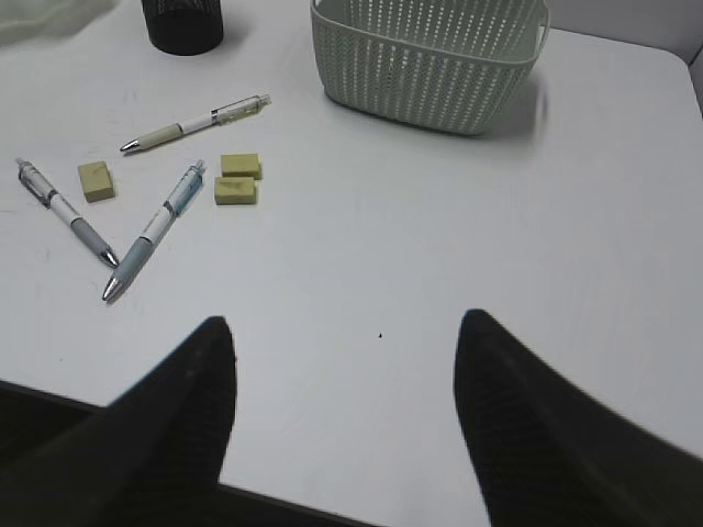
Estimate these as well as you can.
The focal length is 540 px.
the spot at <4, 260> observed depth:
15 inches
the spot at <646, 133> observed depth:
21 inches
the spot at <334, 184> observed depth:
18 inches
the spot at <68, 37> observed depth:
22 inches
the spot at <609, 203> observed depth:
18 inches
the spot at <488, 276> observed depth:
16 inches
